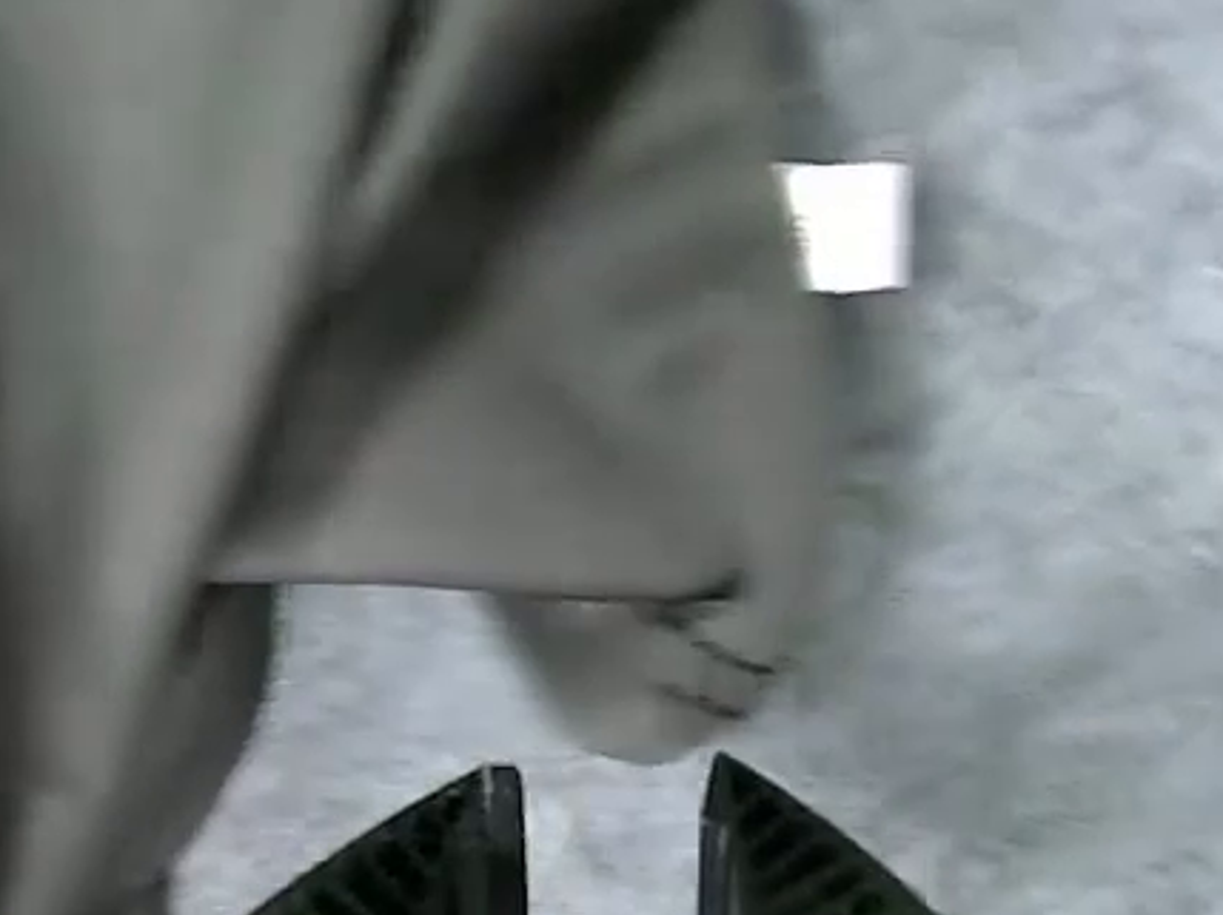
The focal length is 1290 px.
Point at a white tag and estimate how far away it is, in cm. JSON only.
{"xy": [845, 229], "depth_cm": 16.2}
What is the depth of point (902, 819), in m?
0.177
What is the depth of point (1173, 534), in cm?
16.8
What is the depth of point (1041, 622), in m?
0.171
